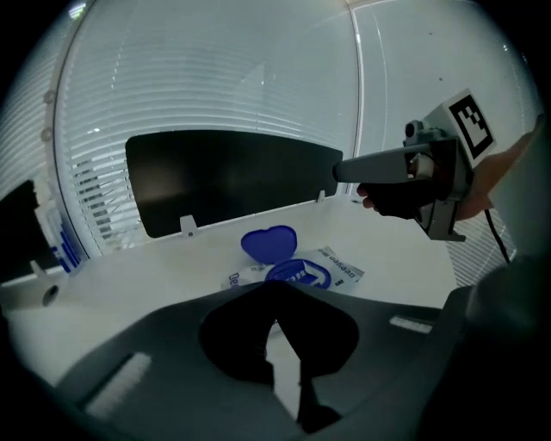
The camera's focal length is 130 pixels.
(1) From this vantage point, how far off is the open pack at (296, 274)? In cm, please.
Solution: ~18.6 cm
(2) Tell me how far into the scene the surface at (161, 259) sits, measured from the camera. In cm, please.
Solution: ~21.0 cm
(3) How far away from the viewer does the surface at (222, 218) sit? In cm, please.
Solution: ~33.9 cm
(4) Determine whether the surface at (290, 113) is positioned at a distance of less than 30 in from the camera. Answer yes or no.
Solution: yes
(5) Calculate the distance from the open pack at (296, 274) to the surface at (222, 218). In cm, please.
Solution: ~24.9 cm
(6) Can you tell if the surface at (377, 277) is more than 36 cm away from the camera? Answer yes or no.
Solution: no
